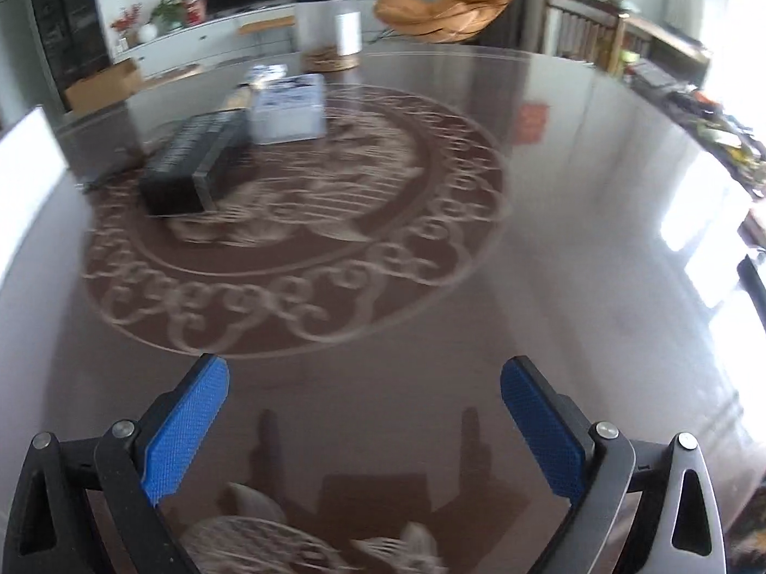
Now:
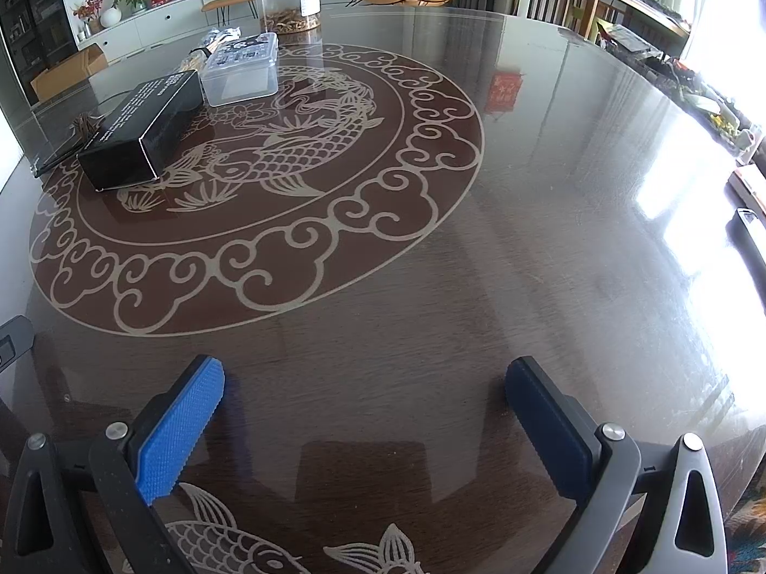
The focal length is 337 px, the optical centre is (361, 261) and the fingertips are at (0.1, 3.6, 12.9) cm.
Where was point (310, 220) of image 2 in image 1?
[354, 263]
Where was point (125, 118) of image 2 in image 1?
[179, 152]
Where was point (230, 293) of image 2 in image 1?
[283, 323]
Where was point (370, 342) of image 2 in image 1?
[408, 371]
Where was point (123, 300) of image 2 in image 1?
[179, 322]
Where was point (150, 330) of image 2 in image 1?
[207, 350]
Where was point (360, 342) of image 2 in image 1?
[400, 371]
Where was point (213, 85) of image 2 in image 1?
[262, 125]
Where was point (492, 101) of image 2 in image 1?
[518, 147]
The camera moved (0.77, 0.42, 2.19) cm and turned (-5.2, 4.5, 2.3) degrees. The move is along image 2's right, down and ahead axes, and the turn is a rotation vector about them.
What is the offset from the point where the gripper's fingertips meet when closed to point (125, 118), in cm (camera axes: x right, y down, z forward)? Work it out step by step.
In image 1: (179, 152)
Lens distortion: too large to triangulate
Estimated depth ≈ 17.8 cm
Right of the camera ≈ -16.6 cm
Down from the camera ≈ -10.0 cm
Offset = (right, down, depth) − fingertips = (-16.6, -10.0, 17.8) − (0.1, 3.6, 12.9) = (-16.7, -13.6, 4.9) cm
Between the fingers? no
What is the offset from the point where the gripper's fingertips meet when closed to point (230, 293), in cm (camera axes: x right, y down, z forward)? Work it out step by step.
In image 1: (283, 323)
Lens distortion: too large to triangulate
Estimated depth ≈ 14.3 cm
Right of the camera ≈ -5.9 cm
Down from the camera ≈ 1.4 cm
Offset = (right, down, depth) − fingertips = (-5.9, 1.4, 14.3) − (0.1, 3.6, 12.9) = (-6.0, -2.2, 1.4) cm
Between the fingers? no
